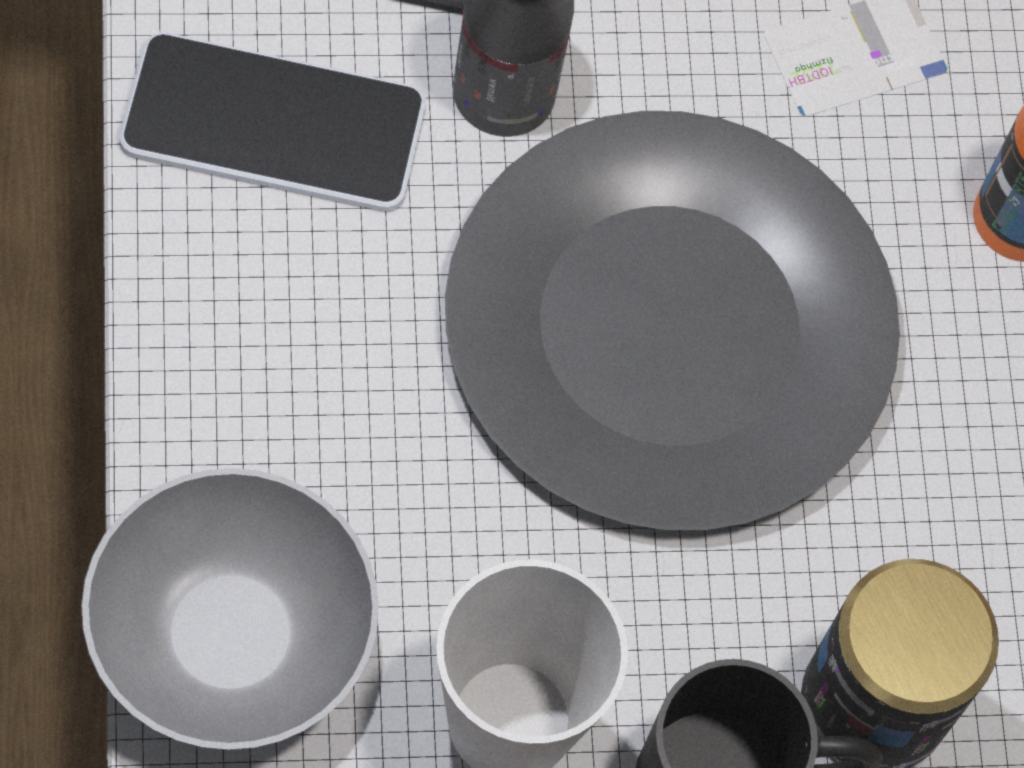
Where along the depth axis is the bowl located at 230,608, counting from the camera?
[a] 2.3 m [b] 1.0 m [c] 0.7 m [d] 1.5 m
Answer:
[d]
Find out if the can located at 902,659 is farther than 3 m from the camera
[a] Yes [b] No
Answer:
[b]
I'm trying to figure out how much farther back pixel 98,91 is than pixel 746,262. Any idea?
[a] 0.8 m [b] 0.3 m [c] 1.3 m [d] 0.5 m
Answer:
[a]
